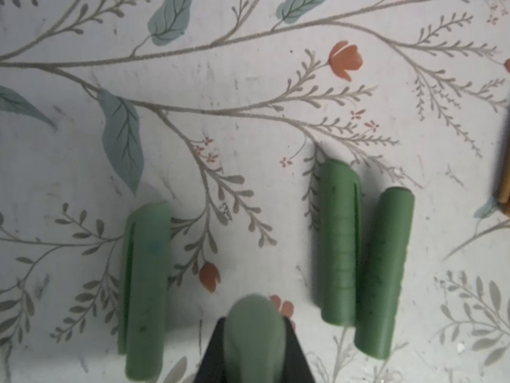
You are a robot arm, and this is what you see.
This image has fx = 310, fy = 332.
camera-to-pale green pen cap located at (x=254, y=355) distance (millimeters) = 73
